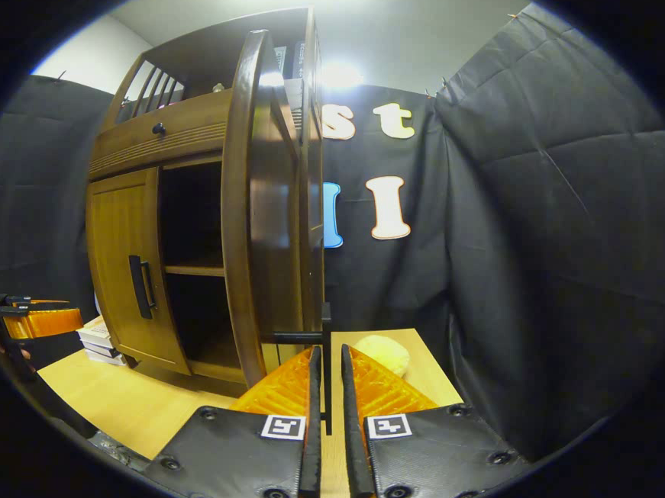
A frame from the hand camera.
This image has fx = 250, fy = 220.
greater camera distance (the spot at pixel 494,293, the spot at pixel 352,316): The spot at pixel 352,316.
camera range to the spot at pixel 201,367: 455 mm.
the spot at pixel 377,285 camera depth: 1087 mm.
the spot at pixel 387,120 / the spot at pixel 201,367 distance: 1355 mm.
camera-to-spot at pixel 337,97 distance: 1054 mm.
